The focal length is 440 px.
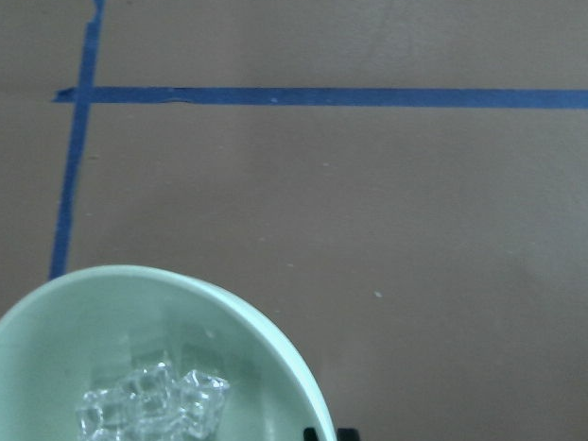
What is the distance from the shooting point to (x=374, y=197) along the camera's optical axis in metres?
0.228

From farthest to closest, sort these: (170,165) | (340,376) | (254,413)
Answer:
(170,165) → (340,376) → (254,413)

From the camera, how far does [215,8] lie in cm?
25.2

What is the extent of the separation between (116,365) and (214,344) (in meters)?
0.044

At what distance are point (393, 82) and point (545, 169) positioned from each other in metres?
0.089

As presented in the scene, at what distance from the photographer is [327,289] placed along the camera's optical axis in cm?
22.6

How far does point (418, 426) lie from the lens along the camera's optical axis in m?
0.213

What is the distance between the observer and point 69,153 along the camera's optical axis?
253 mm

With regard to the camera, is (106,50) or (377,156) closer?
(377,156)

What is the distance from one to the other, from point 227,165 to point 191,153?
0.022 meters

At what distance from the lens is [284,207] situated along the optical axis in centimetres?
23.4

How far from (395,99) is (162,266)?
0.508ft

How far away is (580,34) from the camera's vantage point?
0.225 metres

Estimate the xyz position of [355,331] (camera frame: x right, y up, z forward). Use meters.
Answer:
(0.031, -0.057, 0.222)

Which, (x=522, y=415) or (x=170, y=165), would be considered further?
(x=170, y=165)

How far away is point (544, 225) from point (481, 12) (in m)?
0.117

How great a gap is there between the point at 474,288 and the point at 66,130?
0.791ft

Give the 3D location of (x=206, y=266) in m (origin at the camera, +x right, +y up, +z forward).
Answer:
(-0.047, -0.025, 0.235)

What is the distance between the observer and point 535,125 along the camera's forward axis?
0.223m

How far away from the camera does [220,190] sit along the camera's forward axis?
239 millimetres

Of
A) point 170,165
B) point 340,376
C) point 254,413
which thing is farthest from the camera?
point 170,165

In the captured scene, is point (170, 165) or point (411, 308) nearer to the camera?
point (411, 308)

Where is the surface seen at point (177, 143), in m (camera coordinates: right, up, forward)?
(-0.066, 0.044, 0.245)
